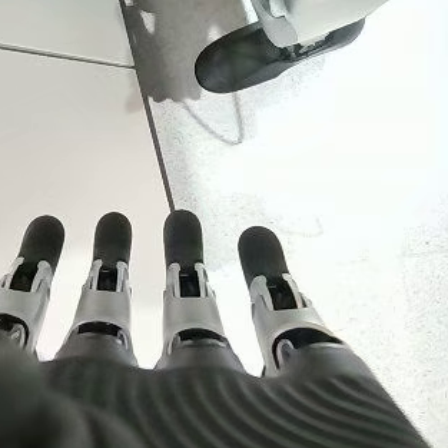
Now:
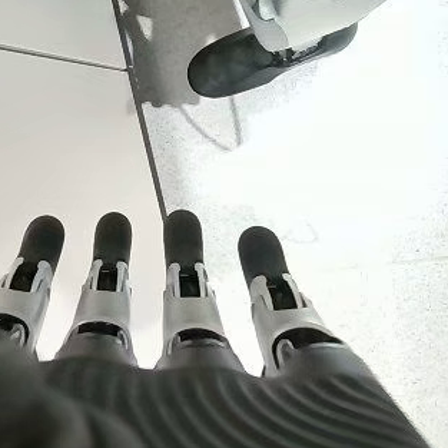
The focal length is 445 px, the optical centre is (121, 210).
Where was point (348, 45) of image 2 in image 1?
[355, 38]
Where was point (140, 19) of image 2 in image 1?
[144, 14]
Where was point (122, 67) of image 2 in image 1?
[129, 65]
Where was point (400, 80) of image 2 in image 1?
[408, 73]
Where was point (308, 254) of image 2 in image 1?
[316, 248]
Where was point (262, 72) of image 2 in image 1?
[270, 66]
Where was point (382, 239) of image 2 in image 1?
[391, 232]
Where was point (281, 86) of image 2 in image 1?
[288, 80]
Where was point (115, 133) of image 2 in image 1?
[123, 131]
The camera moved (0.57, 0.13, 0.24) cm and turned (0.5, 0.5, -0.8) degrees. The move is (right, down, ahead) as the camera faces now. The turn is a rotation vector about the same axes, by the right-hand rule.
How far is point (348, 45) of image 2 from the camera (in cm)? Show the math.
Match in image 1: (355, 38)
Lens distortion: too large to triangulate
Depth by eye ~ 54.5 cm
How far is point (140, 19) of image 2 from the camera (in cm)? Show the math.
Match in image 1: (144, 14)
Lens distortion: small
Corrected for the turn = (144, 14) rotated by (-0.5, -0.5, 0.8) degrees = (143, 19)
Parallax in x = 143 - 140 = 3 px, too small to triangulate
Depth by eye ~ 61.3 cm
